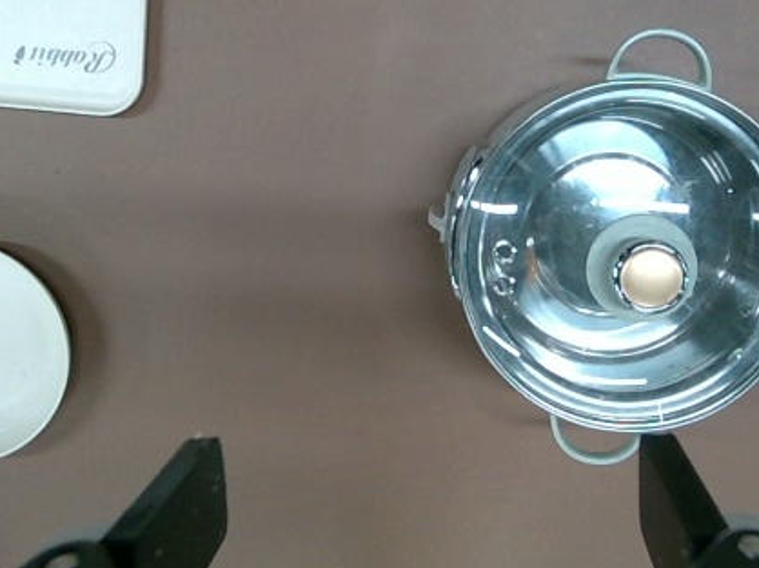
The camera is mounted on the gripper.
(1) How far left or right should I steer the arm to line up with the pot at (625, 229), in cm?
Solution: right 10
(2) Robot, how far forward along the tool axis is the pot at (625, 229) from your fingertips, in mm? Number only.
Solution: 272
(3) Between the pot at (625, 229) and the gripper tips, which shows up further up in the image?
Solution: the pot at (625, 229)
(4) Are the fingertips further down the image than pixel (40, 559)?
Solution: no
